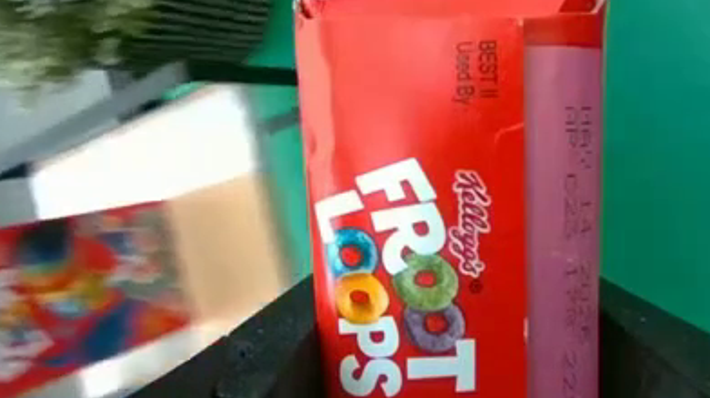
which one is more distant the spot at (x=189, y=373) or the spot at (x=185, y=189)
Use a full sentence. Seen from the camera, of the spot at (x=189, y=373) and the spot at (x=185, y=189) the further one is the spot at (x=185, y=189).
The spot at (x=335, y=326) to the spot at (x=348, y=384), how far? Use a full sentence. The distance from the spot at (x=335, y=326) to the spot at (x=348, y=384) is 0.007 m.
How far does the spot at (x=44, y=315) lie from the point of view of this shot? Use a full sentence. The z-distance from the camera to the spot at (x=44, y=315) is 0.274 m.
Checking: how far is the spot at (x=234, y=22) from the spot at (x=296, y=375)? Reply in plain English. Straight-line distance, the spot at (x=234, y=22) to the spot at (x=296, y=375): 0.398 m.
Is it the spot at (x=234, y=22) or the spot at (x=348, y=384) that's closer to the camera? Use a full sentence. Between the spot at (x=348, y=384) and the spot at (x=234, y=22), the nearer to the camera turns out to be the spot at (x=348, y=384).
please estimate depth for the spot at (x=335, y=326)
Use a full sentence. The distance from the camera to the spot at (x=335, y=326) comes out to 0.075 m.
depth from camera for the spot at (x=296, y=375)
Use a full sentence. Looking through the camera, the spot at (x=296, y=375) is about 0.071 m away.
